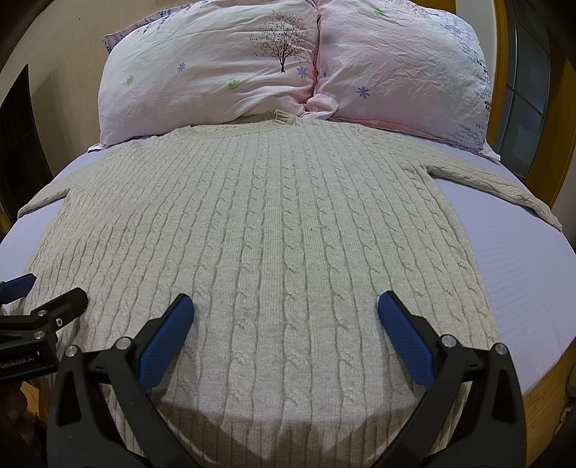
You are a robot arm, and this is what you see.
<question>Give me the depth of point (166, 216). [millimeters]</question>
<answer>About 167 millimeters from the camera.</answer>
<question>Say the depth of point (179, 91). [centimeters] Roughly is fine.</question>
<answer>Maybe 31 centimeters.</answer>
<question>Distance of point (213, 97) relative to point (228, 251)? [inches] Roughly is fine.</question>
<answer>~13 inches</answer>
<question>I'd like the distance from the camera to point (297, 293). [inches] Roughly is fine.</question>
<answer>Its depth is about 5 inches.</answer>
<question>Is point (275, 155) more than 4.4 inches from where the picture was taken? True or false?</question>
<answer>True</answer>
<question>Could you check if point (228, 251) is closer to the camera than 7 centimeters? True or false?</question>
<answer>False</answer>
